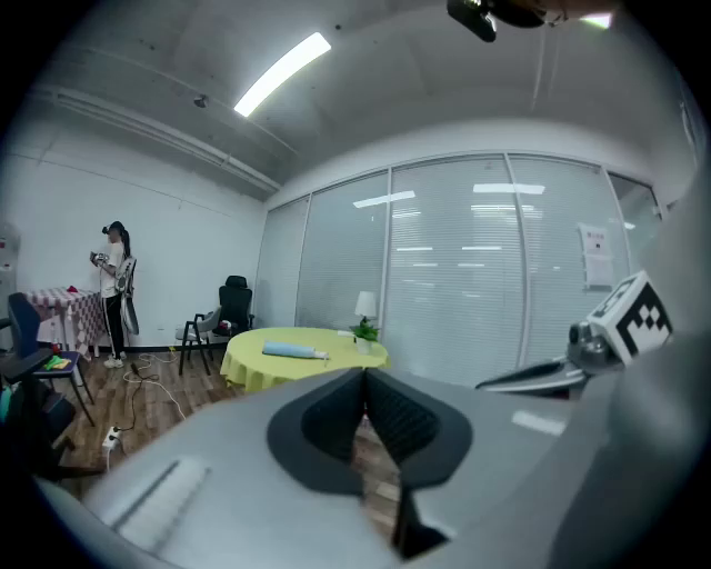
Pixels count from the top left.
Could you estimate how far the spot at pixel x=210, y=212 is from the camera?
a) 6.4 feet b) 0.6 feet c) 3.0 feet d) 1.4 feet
a
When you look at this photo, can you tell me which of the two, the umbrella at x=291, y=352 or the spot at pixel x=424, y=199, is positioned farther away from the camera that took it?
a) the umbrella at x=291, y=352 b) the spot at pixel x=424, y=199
b
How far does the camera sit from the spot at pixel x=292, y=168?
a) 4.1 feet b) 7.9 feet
b
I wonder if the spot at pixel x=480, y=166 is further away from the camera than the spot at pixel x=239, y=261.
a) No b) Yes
a
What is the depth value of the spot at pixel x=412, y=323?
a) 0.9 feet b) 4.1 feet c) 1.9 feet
b
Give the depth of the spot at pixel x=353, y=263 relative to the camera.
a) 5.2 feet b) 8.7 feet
a
